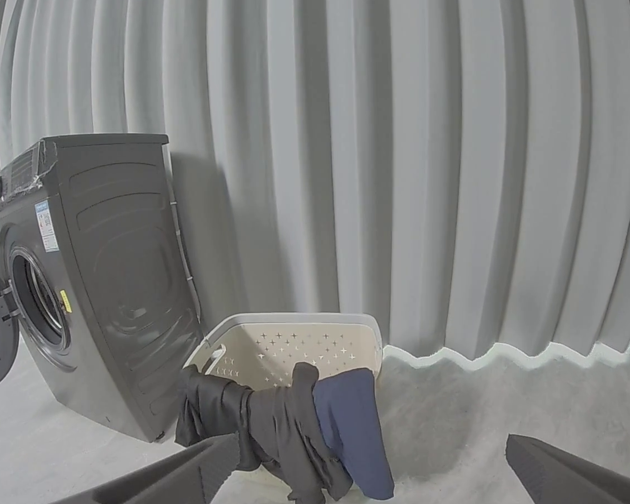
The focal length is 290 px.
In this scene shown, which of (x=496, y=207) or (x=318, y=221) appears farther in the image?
(x=318, y=221)

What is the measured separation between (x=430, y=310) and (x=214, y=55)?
1146mm

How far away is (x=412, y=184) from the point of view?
843 millimetres

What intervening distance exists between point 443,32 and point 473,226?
59.5cm

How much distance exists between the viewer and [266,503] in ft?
1.735

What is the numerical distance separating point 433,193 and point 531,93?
1.540 ft

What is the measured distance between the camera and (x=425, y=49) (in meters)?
0.705

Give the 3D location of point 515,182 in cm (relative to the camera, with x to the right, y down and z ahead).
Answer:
(60.7, -23.6, 75.8)

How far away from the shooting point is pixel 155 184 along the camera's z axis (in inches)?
32.59

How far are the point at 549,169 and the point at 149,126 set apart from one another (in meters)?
1.385

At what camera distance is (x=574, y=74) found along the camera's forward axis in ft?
1.895

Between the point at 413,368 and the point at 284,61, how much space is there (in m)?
1.108

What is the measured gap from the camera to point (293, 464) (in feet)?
1.374

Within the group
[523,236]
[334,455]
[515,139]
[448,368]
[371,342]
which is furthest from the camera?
[448,368]

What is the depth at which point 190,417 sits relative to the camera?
45.3cm

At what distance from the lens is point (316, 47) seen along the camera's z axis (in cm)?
80.1

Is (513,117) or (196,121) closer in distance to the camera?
(513,117)

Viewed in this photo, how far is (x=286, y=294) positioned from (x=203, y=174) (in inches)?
21.04

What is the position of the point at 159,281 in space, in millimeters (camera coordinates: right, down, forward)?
(-471, 77, 832)

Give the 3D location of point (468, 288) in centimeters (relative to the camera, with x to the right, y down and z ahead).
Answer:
(51.0, 11.2, 87.0)

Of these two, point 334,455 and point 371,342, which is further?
point 371,342

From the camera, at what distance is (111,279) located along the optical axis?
0.671 meters

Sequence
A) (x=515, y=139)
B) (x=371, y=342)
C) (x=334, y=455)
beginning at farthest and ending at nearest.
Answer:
(x=515, y=139)
(x=371, y=342)
(x=334, y=455)
